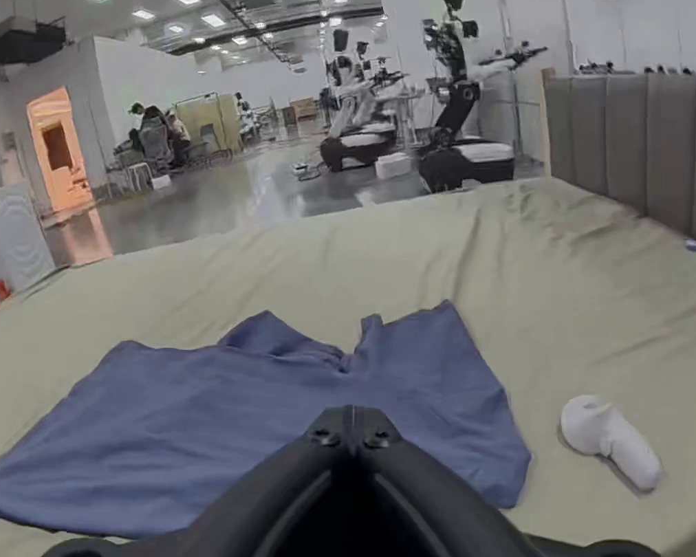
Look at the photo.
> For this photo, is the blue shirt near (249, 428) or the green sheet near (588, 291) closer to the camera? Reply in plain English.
Between the blue shirt near (249, 428) and the green sheet near (588, 291), the one more in the foreground is the blue shirt.
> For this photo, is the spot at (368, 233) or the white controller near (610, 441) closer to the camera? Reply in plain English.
Between the spot at (368, 233) and the white controller near (610, 441), the one more in the foreground is the white controller near (610, 441).
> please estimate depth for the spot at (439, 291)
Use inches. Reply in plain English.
Seen from the camera, the spot at (439, 291) lies at a depth of 26.9 in.
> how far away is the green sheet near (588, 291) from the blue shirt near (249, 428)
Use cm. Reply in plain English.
The green sheet near (588, 291) lies at a distance from the blue shirt near (249, 428) of about 56.6 cm.
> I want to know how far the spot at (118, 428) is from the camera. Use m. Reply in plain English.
The distance between the lens and the spot at (118, 428) is 0.452 m.
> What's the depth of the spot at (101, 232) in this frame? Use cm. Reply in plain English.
From where the picture was taken, the spot at (101, 232) is about 387.2 cm away.
